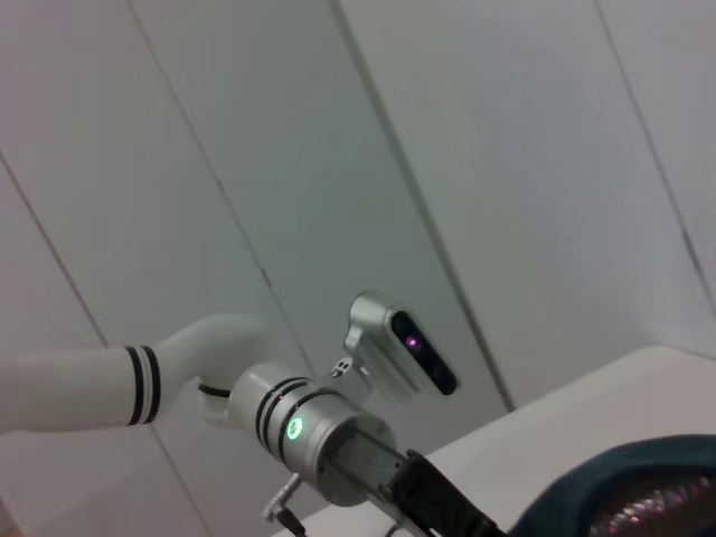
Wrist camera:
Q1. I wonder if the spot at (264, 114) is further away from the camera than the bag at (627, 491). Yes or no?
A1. Yes.

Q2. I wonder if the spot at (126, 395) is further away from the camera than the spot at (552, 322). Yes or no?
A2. No.

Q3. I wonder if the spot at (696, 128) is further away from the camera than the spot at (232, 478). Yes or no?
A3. No.

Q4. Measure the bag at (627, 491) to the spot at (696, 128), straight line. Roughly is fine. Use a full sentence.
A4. The distance from the bag at (627, 491) to the spot at (696, 128) is 40cm.

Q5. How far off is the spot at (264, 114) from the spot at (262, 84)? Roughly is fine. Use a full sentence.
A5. Between the spot at (262, 84) and the spot at (264, 114), the distance is 6cm.

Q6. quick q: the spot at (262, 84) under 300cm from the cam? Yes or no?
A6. Yes.

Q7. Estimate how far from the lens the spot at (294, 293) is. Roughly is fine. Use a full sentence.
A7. The spot at (294, 293) appears at a camera distance of 143cm.

